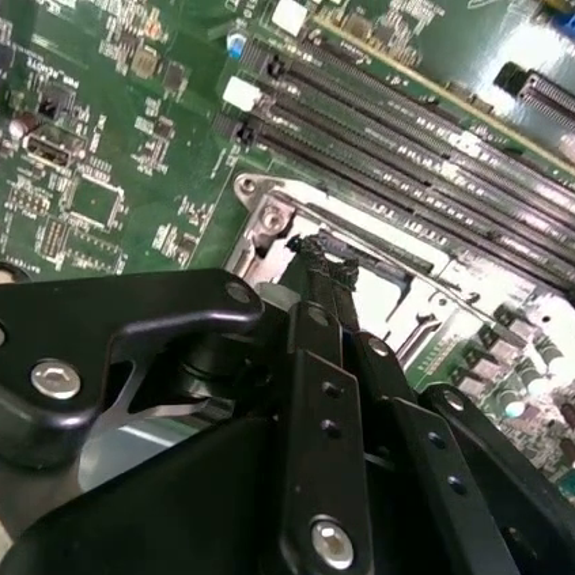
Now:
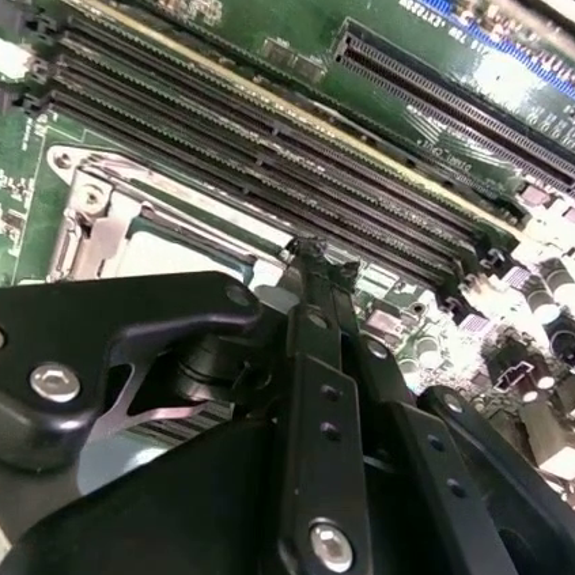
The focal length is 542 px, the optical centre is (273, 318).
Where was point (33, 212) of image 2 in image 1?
[206, 236]
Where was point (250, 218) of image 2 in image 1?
[411, 237]
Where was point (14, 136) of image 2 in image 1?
[205, 166]
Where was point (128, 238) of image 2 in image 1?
hidden
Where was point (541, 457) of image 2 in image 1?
out of view
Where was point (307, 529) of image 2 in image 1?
on the gripper
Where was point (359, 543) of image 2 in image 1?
on the gripper
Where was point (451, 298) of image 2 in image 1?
out of view
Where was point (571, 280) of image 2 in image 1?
out of view
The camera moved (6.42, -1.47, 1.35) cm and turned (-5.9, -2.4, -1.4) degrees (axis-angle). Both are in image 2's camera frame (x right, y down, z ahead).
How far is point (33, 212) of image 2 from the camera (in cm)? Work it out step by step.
In image 1: (206, 236)
Lens distortion: small
With the camera's turn undone = (206, 236) rotated by (5.9, 2.4, 1.4) degrees = (231, 177)
Parallax in x = 231 - 33 = 198 px
Pixels from centre = 231 - 273 = -42 px
Depth = (focal length * move right - pixels from centre * move ahead) / parallax = (542 * 6.42 - (-42) * 1.35) / 198 = (3479.64 - (-56.7)) / 198 = 3536.34 / 198 = 17.9 cm
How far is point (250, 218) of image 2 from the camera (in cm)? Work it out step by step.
In image 1: (411, 237)
Lens distortion: small
With the camera's turn undone = (411, 237) rotated by (5.9, 2.4, 1.4) degrees = (441, 181)
Parallax in x = 441 - 250 = 191 px
Pixels from centre = 441 - 273 = 168 px
Depth = (focal length * move right - pixels from centre * move ahead) / parallax = (542 * 6.42 - 168 * 1.35) / 191 = (3479.64 - 226.8) / 191 = 3252.84 / 191 = 17.0 cm
